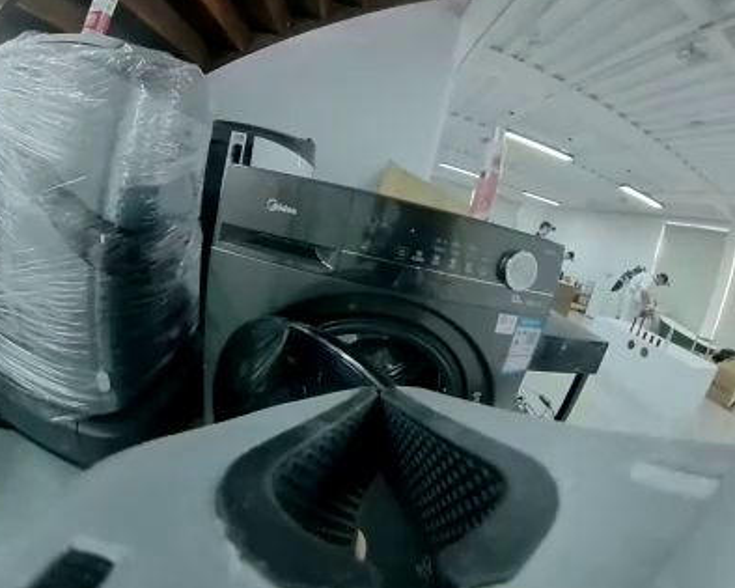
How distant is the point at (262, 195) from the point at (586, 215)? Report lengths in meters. 6.90 metres
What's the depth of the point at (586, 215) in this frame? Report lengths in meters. 4.99 metres
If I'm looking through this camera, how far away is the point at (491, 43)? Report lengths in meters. 1.83 metres
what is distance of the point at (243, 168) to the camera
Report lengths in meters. 0.38 metres
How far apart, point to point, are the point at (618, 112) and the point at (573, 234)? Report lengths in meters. 3.47 metres
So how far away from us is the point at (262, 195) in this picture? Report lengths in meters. 0.39 metres
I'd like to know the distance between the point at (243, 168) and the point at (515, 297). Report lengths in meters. 0.48 metres
